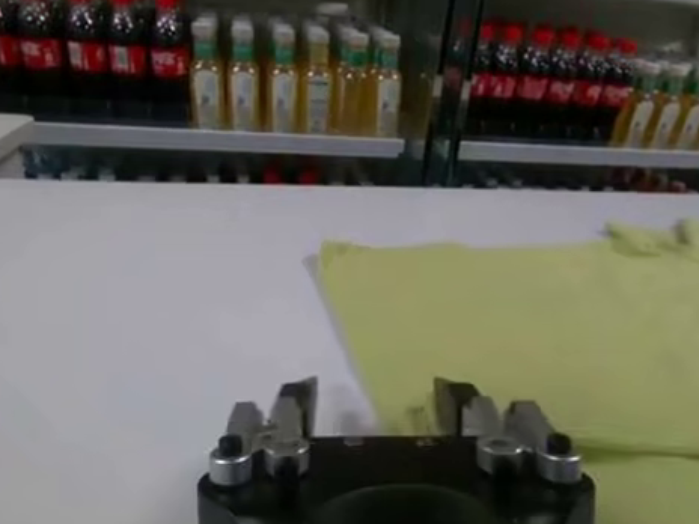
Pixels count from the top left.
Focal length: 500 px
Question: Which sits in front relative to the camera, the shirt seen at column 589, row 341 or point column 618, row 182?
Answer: the shirt seen at column 589, row 341

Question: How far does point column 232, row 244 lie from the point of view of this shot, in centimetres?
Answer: 40.2 centimetres

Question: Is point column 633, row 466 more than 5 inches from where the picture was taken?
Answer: yep

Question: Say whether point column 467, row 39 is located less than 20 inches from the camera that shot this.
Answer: nope

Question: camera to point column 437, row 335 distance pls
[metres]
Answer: 0.317 metres

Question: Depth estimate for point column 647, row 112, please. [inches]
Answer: 46.0 inches

